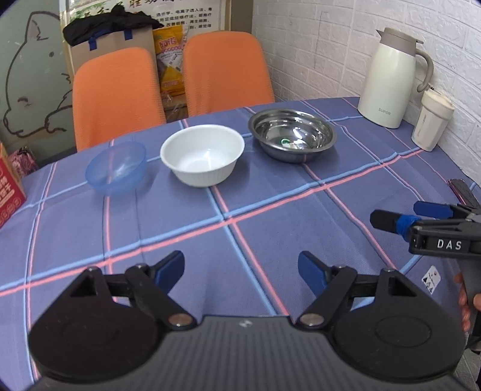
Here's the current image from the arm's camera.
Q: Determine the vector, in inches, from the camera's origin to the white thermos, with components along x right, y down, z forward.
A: (13.5, -11.2, 15.0)
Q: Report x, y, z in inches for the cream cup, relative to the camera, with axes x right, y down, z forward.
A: (16.7, -6.9, 14.2)
